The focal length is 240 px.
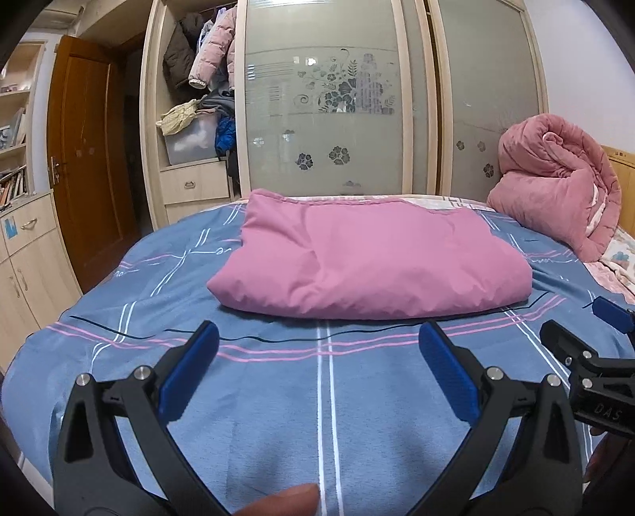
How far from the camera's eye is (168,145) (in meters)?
1.074

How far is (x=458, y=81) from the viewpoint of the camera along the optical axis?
33.52 inches

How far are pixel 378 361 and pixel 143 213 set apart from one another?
2593 mm

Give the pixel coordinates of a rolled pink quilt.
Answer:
(556, 183)

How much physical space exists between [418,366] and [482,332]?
0.129 m

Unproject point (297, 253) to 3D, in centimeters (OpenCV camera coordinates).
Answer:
(-3.4, 0.1, 38.4)

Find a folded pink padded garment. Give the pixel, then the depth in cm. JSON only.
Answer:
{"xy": [369, 258], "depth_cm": 36.4}

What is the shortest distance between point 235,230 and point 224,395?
0.484 m

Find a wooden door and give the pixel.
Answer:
(87, 159)

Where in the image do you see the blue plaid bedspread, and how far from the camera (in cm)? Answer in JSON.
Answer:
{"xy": [278, 397], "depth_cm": 22.3}

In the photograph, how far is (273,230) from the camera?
432mm

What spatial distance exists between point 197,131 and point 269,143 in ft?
1.407

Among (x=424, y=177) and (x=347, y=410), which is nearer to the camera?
(x=347, y=410)

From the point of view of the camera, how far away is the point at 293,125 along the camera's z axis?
3.266 ft

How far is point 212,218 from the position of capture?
707 millimetres

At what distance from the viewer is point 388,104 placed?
0.943 meters

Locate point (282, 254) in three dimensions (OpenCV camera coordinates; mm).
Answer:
(-55, 3, 373)

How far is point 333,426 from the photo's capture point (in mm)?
190

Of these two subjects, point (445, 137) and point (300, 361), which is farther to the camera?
point (445, 137)

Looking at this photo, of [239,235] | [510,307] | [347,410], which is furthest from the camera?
[239,235]

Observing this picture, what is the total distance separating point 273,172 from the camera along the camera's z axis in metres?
1.085
